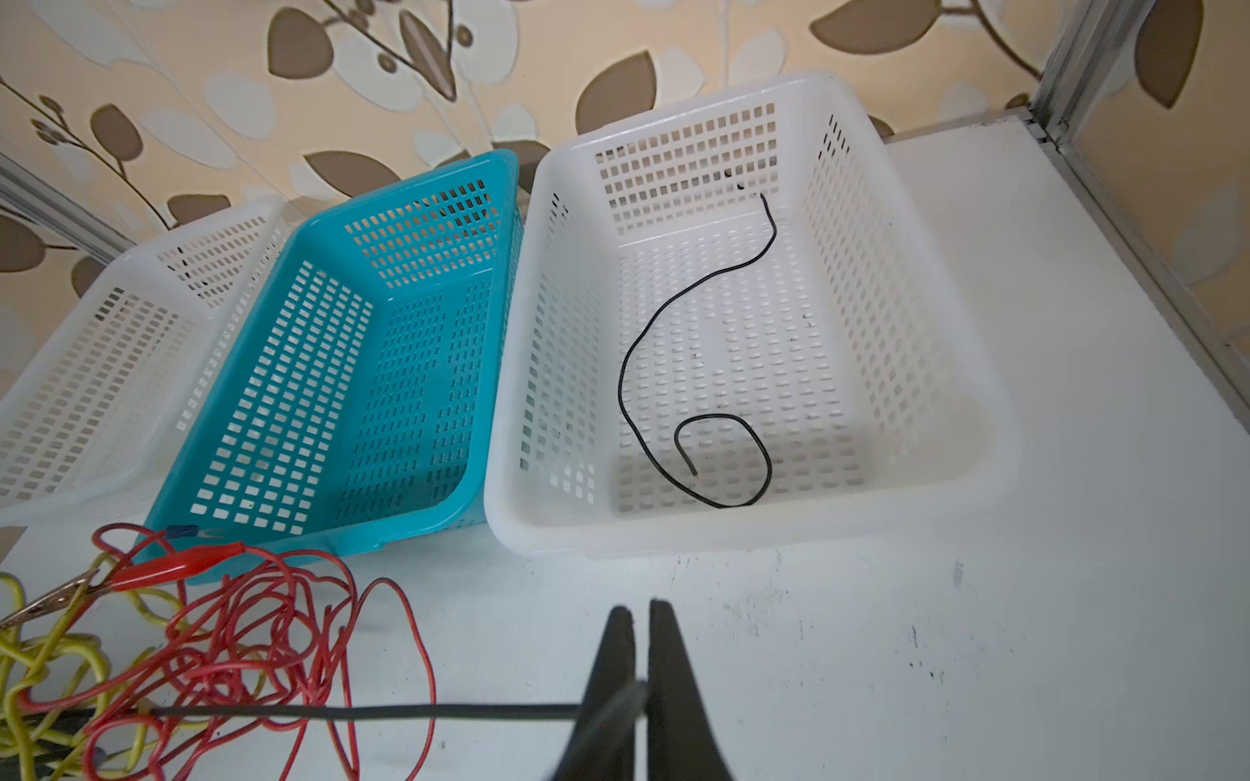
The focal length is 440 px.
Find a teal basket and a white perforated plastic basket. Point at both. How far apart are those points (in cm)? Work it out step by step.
Teal basket: pixel (332, 457), depth ≈ 41.5 cm
White perforated plastic basket: pixel (827, 343), depth ≈ 34.3 cm
Offset across the image ≈ 44.9 cm
Depth offset = 41.5 − 34.3 = 7.2 cm
Distance = √(offset across the image² + depth offset²) = √(44.9² + 7.2²) = 45.5 cm
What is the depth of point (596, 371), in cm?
36.9
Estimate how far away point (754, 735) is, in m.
0.24
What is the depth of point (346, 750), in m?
0.29
